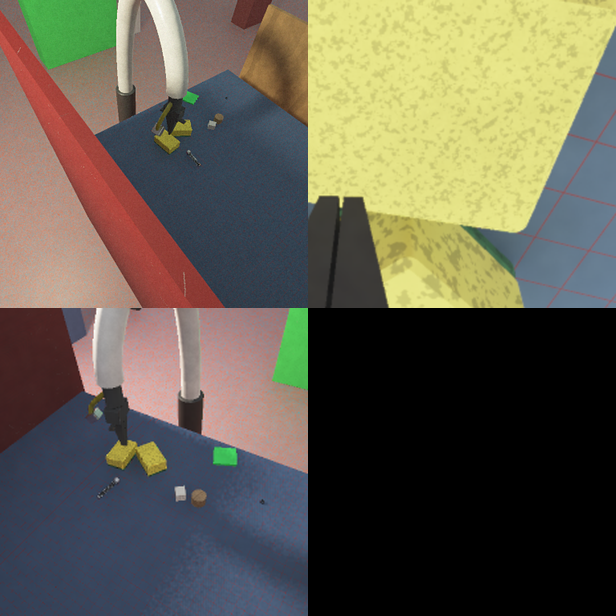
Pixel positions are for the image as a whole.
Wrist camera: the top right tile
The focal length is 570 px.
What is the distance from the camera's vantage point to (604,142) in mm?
164

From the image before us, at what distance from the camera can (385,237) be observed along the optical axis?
139 mm

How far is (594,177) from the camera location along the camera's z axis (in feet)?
0.561

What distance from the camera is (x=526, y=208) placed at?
127mm

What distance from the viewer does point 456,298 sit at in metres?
0.138

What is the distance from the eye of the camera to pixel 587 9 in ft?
0.337

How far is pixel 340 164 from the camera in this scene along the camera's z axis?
0.115m

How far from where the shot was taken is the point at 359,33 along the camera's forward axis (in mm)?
100
